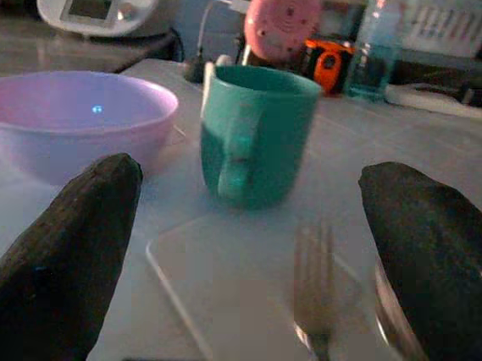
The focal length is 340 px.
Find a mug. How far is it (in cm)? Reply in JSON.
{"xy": [256, 132], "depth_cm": 21.2}
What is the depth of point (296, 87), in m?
0.260
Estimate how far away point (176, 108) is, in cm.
25.7
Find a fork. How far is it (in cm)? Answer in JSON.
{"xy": [313, 286], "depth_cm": 19.5}
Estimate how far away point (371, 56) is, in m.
0.578
